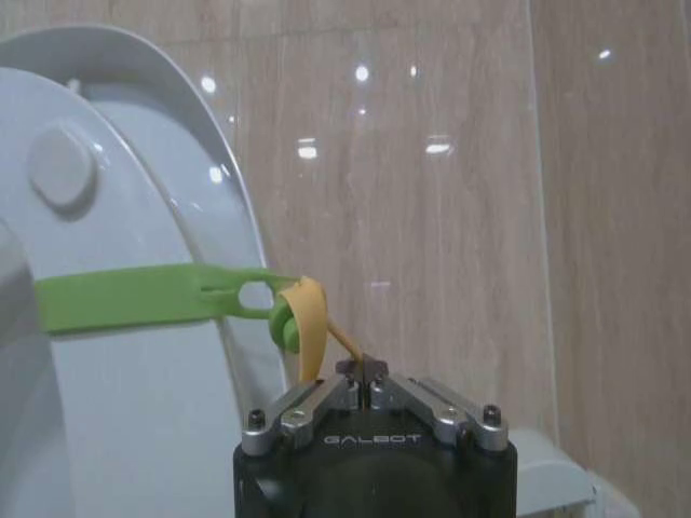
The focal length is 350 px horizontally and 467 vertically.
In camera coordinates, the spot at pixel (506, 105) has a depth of 19.5in.
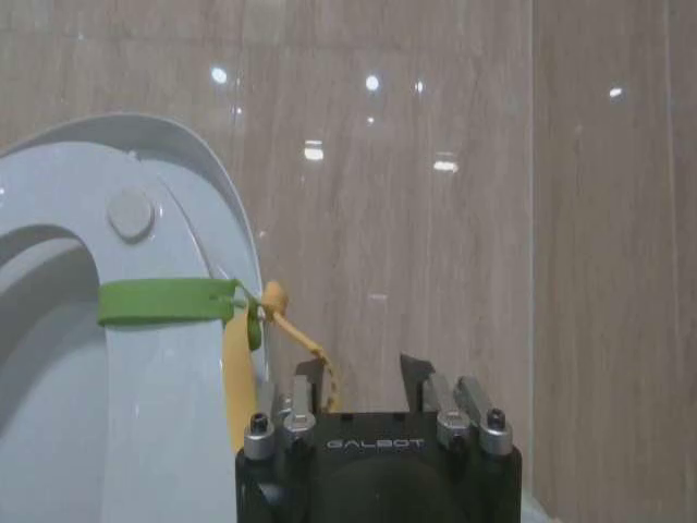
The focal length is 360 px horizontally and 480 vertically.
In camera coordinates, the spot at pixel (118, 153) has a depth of 10.9in.
